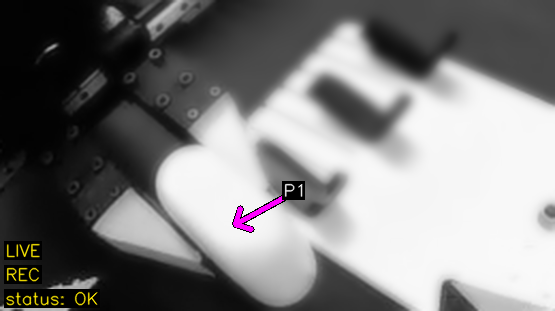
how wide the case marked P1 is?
about 0.9in
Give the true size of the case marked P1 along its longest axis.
about 2.2in
